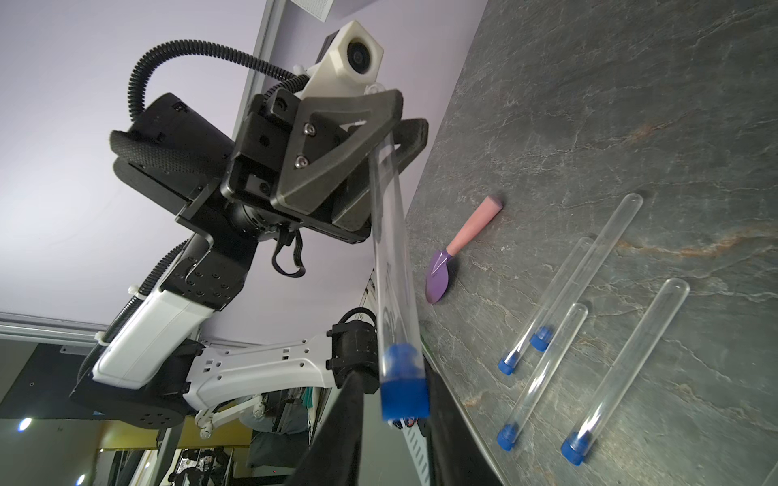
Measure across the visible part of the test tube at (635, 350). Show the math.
Real span ≈ 15.9 cm
Edges: (567, 460), (681, 279)
Span in the image = sqrt((681 - 567)^2 + (460 - 279)^2) = 214 px
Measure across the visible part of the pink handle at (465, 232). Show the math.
Real span ≈ 10.0 cm
Edges: (447, 252), (497, 199)
Span in the image = sqrt((497 - 447)^2 + (252 - 199)^2) = 73 px
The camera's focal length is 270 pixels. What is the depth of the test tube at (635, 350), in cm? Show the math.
Depth = focal length * real span / span in the image = 270 * 15.9 / 214 = 20.1 cm
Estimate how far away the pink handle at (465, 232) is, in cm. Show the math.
Depth = focal length * real span / span in the image = 270 * 10.0 / 73 = 37.0 cm
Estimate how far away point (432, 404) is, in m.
0.081
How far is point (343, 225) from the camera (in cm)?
17.5
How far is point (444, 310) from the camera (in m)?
0.434
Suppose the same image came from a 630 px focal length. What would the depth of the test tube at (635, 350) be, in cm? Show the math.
Depth = focal length * real span / span in the image = 630 * 15.9 / 214 = 46.8 cm
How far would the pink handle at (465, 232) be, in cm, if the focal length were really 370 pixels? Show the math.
Depth = focal length * real span / span in the image = 370 * 10.0 / 73 = 50.7 cm
